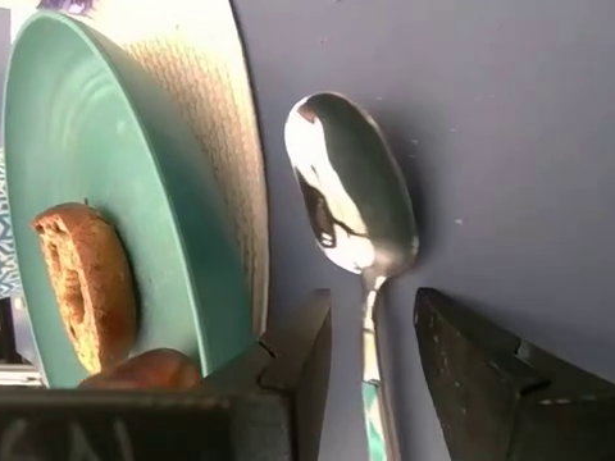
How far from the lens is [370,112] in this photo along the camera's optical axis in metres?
0.10

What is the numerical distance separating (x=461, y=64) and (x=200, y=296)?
0.268 feet

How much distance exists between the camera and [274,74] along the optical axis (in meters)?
0.13

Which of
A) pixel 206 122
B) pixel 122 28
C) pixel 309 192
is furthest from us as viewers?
pixel 122 28

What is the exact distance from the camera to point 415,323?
0.10 metres

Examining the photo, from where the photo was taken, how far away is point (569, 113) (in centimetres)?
7.1

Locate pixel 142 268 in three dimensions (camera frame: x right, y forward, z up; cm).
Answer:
(-8.0, 20.7, -1.8)

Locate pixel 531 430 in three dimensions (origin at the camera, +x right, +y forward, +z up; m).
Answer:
(0.030, 0.053, -0.027)

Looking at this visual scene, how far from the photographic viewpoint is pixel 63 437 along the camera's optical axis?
0.118 feet

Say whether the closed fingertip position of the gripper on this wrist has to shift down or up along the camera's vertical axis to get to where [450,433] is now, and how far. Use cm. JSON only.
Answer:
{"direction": "down", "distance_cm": 2.2}

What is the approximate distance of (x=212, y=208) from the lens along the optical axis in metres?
0.12

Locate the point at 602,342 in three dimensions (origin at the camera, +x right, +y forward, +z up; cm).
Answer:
(5.5, 7.3, -2.1)

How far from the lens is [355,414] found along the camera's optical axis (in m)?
0.13

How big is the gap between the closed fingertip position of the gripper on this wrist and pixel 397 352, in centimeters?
1.6

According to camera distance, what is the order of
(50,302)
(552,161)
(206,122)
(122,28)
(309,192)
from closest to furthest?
(552,161), (309,192), (206,122), (122,28), (50,302)

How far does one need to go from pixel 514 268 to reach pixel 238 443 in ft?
0.23

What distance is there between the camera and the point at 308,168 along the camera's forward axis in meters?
0.10

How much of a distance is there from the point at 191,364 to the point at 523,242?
5.48 inches

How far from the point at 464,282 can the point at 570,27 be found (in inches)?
2.10

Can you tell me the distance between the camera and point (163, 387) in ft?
0.51

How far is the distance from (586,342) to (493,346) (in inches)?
0.89

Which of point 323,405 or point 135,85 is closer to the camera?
point 323,405

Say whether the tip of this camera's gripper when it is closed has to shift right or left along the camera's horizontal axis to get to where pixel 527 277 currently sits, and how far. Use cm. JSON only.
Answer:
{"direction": "right", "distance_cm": 2.7}

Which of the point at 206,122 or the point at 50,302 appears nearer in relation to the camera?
the point at 206,122

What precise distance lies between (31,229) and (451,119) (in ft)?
0.95

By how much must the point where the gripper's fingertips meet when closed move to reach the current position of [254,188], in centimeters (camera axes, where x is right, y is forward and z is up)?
(-3.6, 3.6, 3.3)
